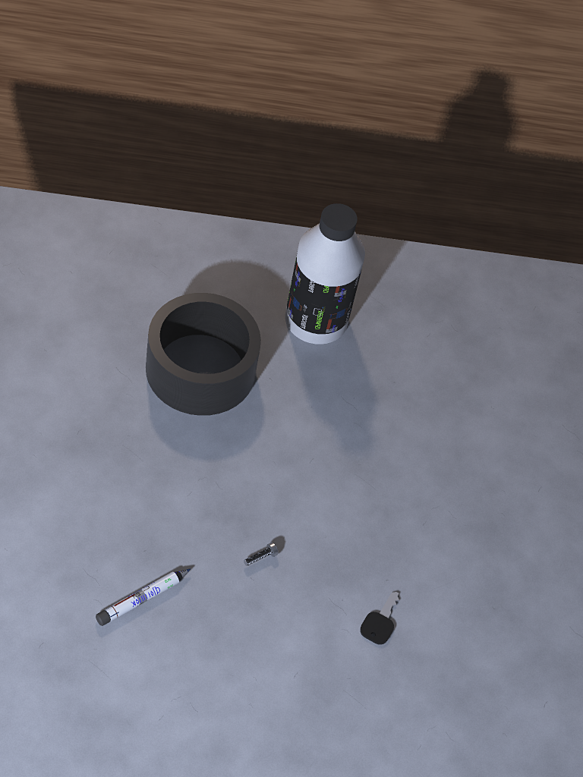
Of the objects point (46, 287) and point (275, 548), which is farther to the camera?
point (46, 287)

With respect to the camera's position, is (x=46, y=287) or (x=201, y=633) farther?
(x=46, y=287)

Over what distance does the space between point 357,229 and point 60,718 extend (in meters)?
0.936

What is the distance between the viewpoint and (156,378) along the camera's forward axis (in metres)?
1.312

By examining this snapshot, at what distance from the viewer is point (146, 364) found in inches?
52.33

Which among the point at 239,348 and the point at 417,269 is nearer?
the point at 239,348

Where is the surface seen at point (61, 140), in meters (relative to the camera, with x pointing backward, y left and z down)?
(-1.847, 0.274, -0.295)

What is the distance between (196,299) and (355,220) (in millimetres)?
156

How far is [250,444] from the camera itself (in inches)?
51.73

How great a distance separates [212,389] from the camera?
1294mm

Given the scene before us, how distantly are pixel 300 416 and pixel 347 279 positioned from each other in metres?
0.125

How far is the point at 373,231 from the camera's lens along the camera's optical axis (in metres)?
1.940

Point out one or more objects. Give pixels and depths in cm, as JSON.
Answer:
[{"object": "key", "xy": [379, 622], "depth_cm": 123.0}]

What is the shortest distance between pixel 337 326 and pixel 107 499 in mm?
261

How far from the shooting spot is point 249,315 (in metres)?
1.331

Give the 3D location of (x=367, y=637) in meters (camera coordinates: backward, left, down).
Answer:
(-1.222, -0.060, 0.196)

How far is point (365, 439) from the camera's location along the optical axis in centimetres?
133.1

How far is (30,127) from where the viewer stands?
1.831 metres
